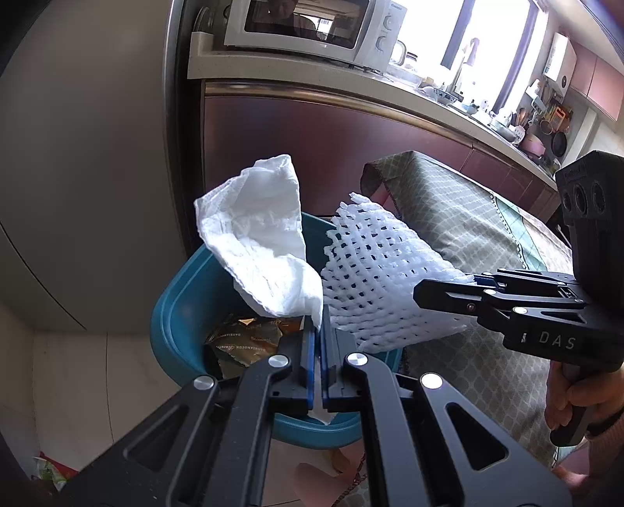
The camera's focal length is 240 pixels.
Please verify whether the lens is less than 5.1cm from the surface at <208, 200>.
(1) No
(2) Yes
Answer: 1
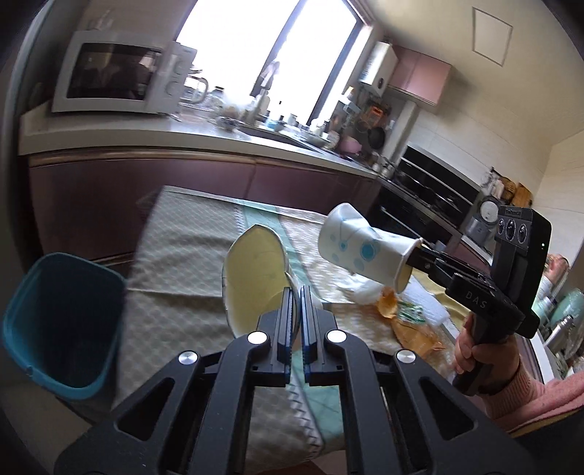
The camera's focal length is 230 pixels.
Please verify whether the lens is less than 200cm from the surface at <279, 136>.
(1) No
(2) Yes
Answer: 2
